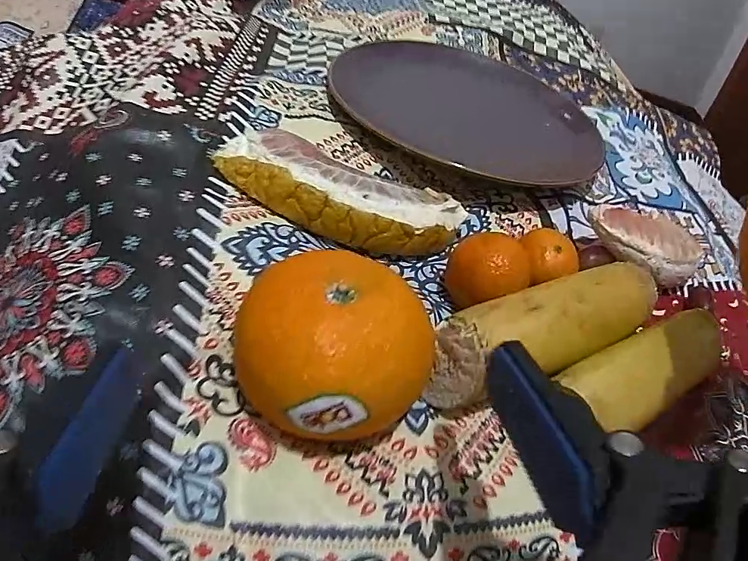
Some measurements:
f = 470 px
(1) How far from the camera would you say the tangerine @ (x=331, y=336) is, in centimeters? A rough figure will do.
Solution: The depth is 12 cm.
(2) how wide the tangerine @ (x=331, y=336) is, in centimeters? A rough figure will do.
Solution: Roughly 6 cm.
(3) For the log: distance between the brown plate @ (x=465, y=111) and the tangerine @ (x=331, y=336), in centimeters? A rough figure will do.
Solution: roughly 24 cm
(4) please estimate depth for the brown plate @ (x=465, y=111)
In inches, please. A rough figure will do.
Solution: That's 12 in.
